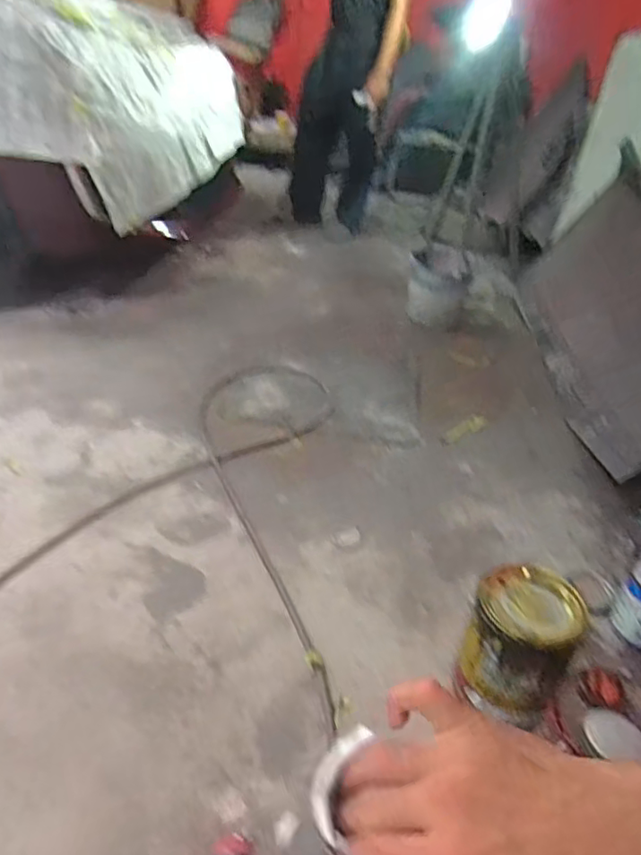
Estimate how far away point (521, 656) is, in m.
0.834
